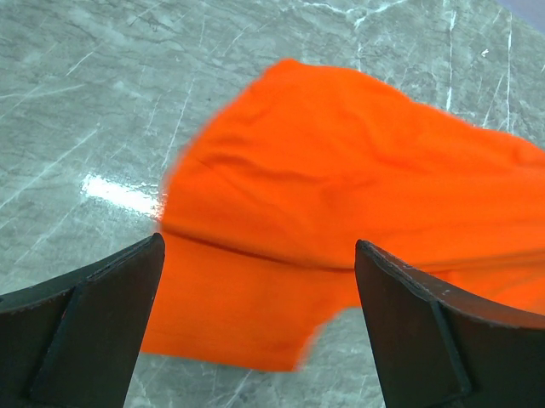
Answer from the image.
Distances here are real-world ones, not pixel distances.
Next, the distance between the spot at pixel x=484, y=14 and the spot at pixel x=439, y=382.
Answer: around 0.536 m
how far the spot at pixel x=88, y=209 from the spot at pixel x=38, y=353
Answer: around 0.216 m
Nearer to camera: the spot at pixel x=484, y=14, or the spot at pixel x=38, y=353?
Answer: the spot at pixel x=38, y=353
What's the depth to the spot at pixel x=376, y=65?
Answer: around 0.374 m
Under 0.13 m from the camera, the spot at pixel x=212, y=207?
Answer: no
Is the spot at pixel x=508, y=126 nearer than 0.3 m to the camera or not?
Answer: no
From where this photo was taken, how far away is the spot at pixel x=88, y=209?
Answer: around 0.263 m
